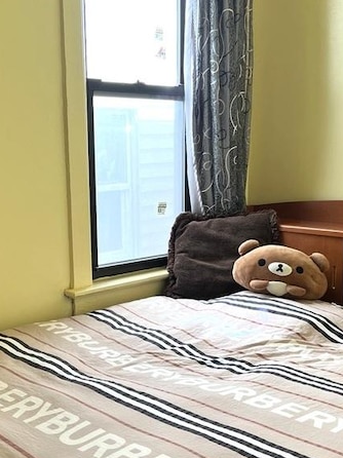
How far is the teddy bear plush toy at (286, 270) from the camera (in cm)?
261.7
